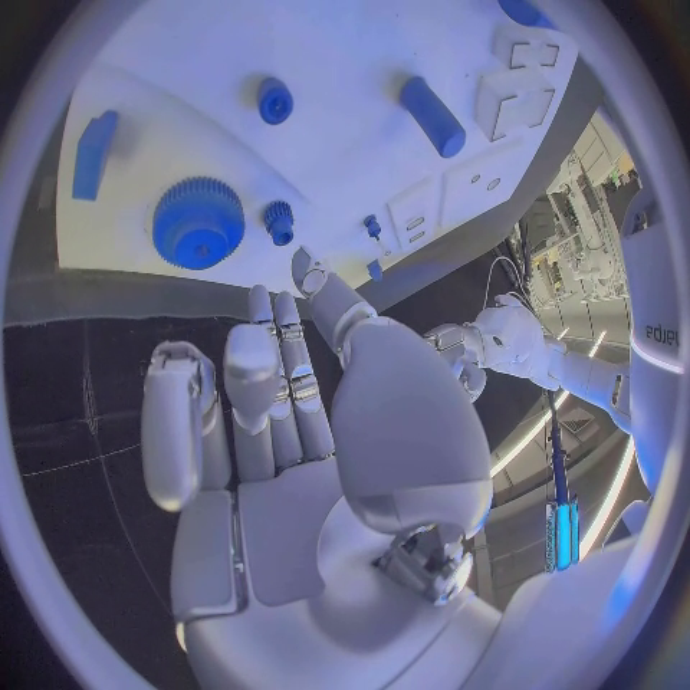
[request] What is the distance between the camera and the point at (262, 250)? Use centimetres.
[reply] 16.7 centimetres or so.
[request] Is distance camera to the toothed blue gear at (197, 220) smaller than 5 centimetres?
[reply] Nope.
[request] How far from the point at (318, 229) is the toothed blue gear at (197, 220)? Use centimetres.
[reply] Just about 11.5 centimetres.
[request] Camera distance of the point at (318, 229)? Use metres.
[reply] Its depth is about 0.177 metres.
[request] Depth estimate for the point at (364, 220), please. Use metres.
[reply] It's roughly 0.192 metres from the lens.
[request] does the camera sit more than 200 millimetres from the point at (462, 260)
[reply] Yep.
